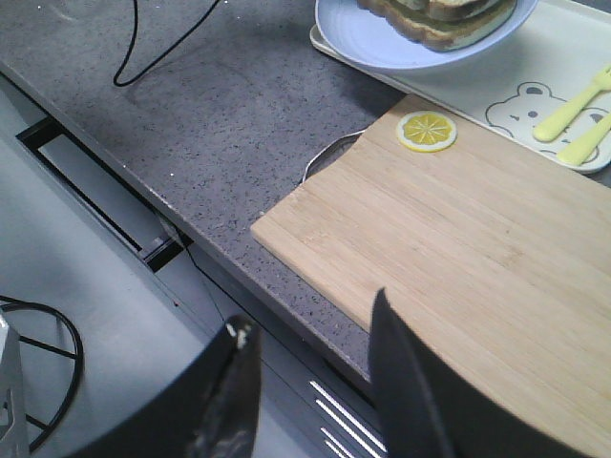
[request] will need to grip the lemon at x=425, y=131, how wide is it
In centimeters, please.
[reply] 5.8 centimeters.
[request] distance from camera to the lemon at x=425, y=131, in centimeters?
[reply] 46.7 centimeters.
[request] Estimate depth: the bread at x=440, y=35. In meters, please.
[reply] 0.479 meters.
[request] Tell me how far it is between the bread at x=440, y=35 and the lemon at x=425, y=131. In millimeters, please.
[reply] 101 millimeters.
